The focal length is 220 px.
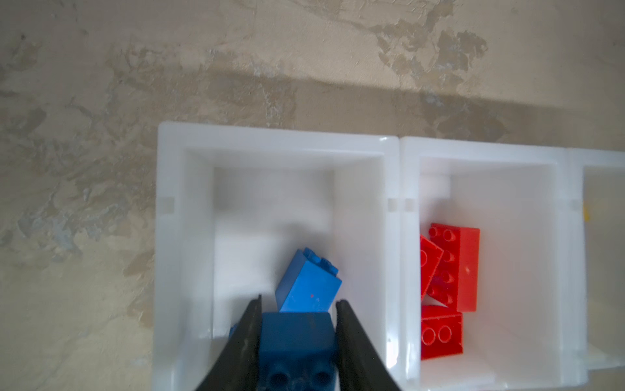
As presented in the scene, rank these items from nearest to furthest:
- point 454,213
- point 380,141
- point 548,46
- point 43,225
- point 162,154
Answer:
point 162,154 < point 380,141 < point 43,225 < point 454,213 < point 548,46

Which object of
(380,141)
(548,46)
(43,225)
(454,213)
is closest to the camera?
(380,141)

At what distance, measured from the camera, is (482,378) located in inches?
6.47

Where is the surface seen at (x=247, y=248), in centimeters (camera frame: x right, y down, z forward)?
(-4.4, 4.4, 17.5)

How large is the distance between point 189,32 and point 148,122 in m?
0.074

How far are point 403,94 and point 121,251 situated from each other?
26.6 cm

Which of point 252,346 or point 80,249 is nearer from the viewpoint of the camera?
point 252,346

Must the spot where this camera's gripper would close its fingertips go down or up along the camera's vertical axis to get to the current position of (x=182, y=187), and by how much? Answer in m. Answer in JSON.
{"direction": "up", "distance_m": 0.052}

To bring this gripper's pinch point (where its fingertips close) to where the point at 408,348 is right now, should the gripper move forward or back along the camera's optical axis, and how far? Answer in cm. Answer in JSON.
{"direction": "forward", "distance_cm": 2.1}

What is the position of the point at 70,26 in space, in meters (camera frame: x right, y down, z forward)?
(-0.169, -0.111, 0.159)

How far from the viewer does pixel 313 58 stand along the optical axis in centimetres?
19.2

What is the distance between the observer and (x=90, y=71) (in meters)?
0.161

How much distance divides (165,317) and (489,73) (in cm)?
33.0

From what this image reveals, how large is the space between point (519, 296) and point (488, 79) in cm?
19.4

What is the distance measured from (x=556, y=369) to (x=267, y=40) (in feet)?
0.978

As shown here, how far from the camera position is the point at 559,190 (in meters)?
0.142

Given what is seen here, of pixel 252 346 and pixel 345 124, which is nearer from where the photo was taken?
pixel 252 346

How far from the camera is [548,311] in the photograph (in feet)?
0.467

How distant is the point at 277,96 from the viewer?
18.5 centimetres

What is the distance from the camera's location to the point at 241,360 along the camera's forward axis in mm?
64

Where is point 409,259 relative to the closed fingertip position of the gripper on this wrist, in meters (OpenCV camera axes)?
(0.057, -0.016, 0.023)

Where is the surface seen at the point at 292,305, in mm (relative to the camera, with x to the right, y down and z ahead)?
(-8, 74, 151)

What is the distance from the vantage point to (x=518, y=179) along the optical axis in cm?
15.8

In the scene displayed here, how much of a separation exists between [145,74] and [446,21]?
280 mm

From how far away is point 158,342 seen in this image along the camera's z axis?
0.096m

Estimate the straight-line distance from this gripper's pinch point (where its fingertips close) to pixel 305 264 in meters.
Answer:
0.059

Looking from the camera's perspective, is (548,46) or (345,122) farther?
(548,46)
